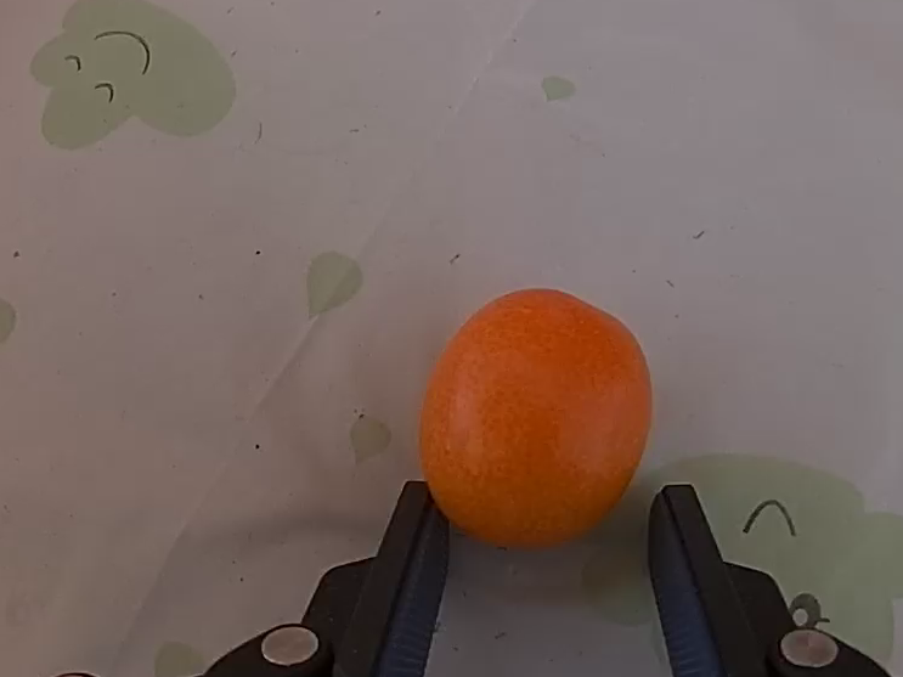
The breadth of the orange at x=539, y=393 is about 0.034m.
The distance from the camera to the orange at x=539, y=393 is 0.105m.
